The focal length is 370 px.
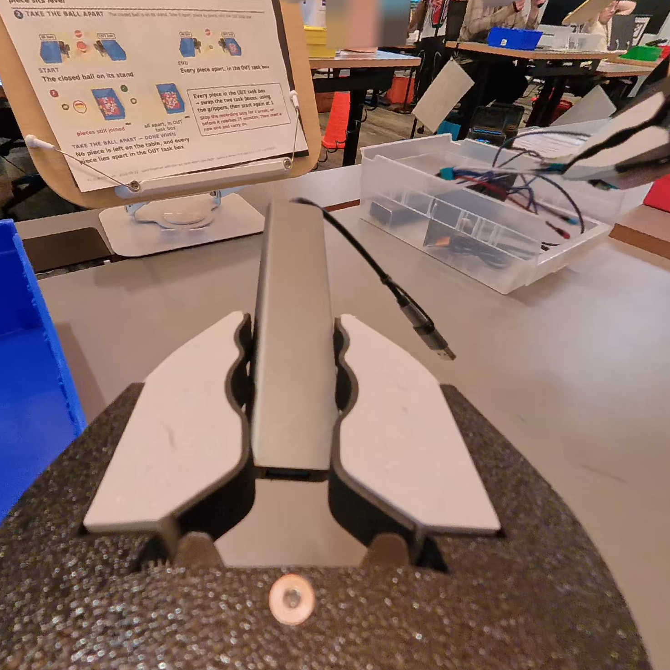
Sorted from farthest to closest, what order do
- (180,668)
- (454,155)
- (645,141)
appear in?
(454,155) → (645,141) → (180,668)

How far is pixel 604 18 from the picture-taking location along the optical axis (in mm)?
3414

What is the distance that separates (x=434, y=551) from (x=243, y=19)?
55.1 cm

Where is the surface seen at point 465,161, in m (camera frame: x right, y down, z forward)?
(0.214, -0.291, 0.663)

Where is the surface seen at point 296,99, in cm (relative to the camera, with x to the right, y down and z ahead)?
(-5.3, -29.6, 47.2)

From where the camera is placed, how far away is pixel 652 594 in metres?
0.238

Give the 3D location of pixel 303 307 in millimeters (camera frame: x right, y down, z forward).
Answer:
(-12, -9, 128)

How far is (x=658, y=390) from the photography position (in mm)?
381

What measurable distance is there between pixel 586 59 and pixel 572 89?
1179 mm

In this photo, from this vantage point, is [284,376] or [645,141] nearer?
[284,376]

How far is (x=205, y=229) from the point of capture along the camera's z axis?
1.719ft

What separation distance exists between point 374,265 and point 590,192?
35.7cm

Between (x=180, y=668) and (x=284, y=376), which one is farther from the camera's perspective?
(x=284, y=376)

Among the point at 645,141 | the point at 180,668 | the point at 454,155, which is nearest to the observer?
the point at 180,668

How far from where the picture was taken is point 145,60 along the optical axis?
0.364 metres

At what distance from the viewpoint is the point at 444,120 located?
3554mm

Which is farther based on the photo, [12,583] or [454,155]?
[454,155]

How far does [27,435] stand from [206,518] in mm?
283

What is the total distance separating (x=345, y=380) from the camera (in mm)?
100

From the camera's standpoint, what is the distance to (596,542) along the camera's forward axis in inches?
10.13

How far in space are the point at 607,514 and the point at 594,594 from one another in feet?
0.913

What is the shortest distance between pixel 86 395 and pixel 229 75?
383 mm

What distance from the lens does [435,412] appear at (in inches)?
3.42
